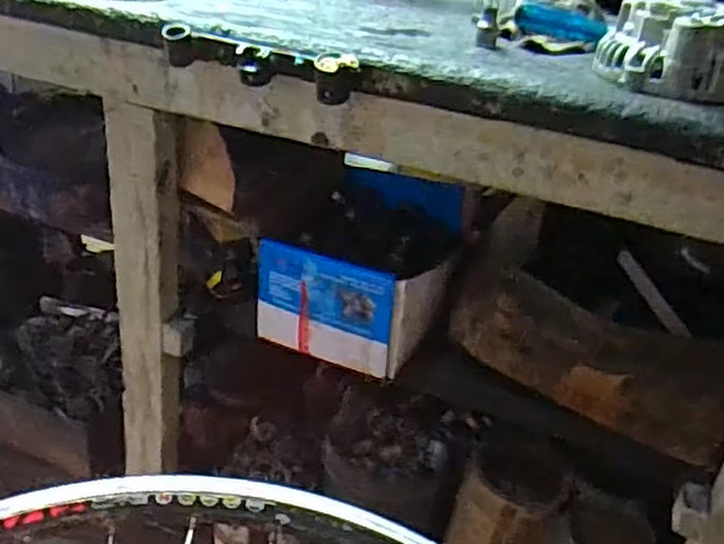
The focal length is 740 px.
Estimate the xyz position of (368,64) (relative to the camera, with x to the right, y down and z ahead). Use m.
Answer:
(0.005, -0.188, 0.672)

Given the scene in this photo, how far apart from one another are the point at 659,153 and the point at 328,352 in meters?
0.446

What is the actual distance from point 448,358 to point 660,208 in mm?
455

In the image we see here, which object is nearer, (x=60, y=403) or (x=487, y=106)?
(x=487, y=106)

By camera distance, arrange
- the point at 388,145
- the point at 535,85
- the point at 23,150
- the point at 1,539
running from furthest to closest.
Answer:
the point at 23,150
the point at 388,145
the point at 535,85
the point at 1,539

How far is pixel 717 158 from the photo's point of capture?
0.603 meters

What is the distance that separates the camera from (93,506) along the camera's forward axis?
426 mm

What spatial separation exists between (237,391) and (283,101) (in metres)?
0.625

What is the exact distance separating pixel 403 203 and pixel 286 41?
0.376 meters

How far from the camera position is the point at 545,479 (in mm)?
1001

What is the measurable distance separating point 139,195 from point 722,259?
663 millimetres

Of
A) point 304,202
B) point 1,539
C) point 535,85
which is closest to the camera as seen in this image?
point 1,539

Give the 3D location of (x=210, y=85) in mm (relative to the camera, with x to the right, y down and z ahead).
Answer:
(-157, -194, 771)

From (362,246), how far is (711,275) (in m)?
0.416

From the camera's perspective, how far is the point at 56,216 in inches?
41.96

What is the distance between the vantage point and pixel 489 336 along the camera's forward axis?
2.771 feet

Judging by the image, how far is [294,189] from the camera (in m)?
0.981

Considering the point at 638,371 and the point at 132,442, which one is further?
the point at 132,442

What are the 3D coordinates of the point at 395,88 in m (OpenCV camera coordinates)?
(0.030, -0.167, 0.677)

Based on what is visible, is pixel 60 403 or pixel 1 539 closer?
pixel 1 539

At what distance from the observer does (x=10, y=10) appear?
811mm

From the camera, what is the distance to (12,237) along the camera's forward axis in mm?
1398

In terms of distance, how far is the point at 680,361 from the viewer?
73.0cm
